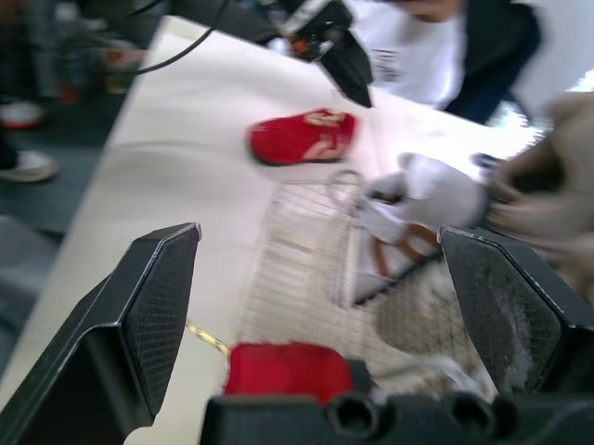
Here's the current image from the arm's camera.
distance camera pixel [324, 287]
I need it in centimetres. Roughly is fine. approx. 38 centimetres
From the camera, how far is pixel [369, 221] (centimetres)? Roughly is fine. approx. 27 centimetres
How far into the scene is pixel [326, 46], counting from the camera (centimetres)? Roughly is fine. approx. 33 centimetres
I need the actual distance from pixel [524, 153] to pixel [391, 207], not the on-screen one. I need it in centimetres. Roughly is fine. approx. 9 centimetres
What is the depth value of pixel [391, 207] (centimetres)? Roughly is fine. approx. 26 centimetres
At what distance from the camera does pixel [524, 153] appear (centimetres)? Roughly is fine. approx. 24 centimetres
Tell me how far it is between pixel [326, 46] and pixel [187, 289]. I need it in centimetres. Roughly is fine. approx. 30 centimetres
